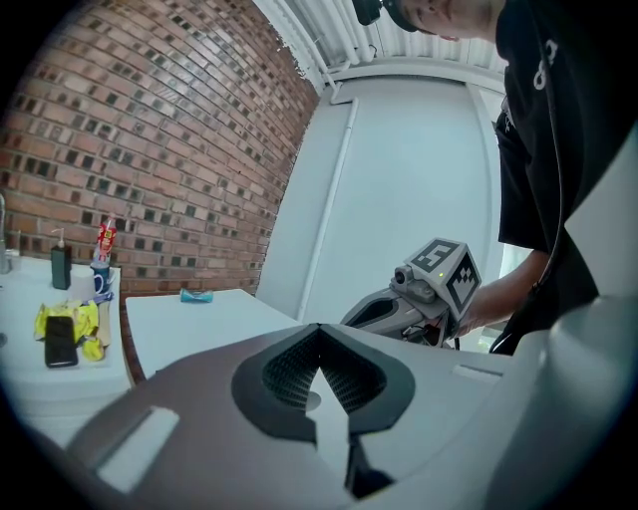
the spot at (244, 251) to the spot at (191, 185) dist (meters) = 0.49
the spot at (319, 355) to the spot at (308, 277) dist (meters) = 0.80
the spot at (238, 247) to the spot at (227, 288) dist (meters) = 0.27
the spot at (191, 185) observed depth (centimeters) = 52
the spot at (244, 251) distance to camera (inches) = 35
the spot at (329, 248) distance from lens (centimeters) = 88
